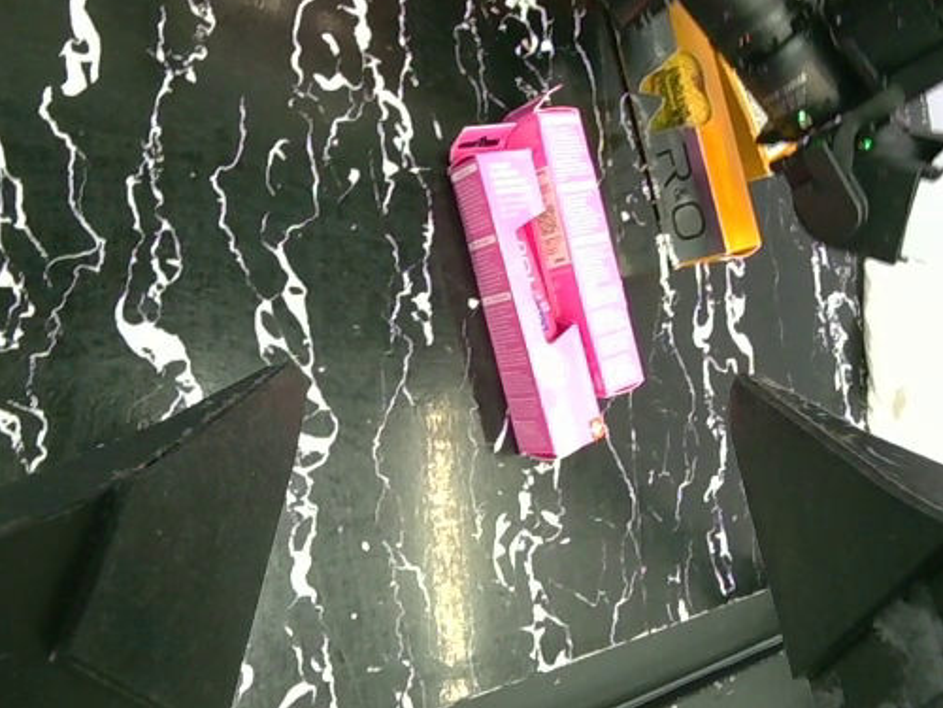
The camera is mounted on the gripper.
Operator: Not the length, the width: how wide is the pink box at (540, 248)?
Robot: My estimate is 78 mm.
Operator: how big is the pink box at (540, 248) lengthwise
Robot: 178 mm, roughly.
Operator: Find the depth of the pink box at (540, 248).
Robot: The camera is 403 mm from the pink box at (540, 248).
